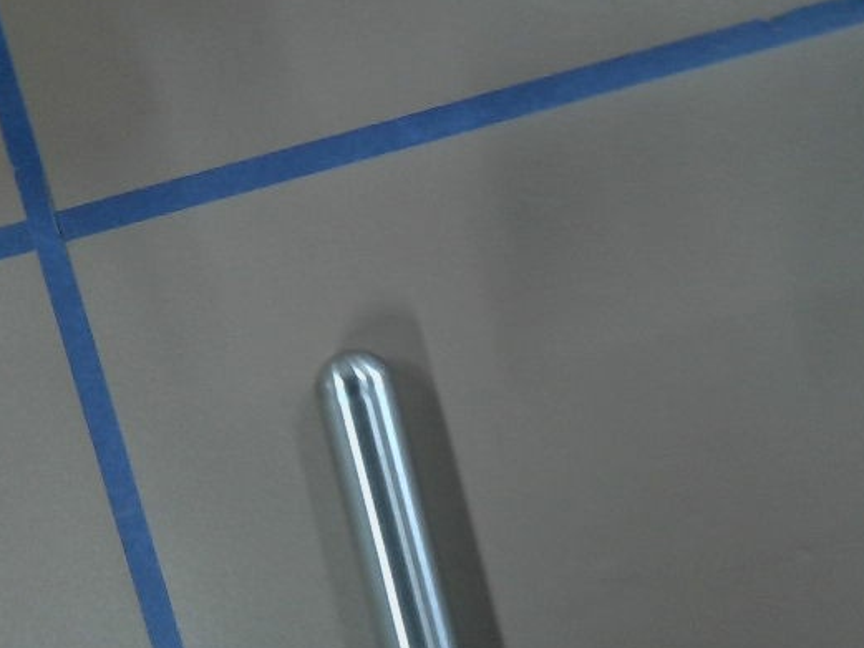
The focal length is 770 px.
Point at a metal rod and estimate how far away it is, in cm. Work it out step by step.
Location: (362, 413)
Edges: (364, 556), (428, 540)
Apparent span = √((428 − 364)² + (556 − 540)²) = 66 px
Real span ≈ 2.0 cm
Distance = focal length × real span / apparent span = 770 × 2.0 / 66 = 23.3 cm
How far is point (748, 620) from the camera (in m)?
0.25
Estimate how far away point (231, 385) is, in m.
0.25
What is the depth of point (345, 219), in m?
0.24
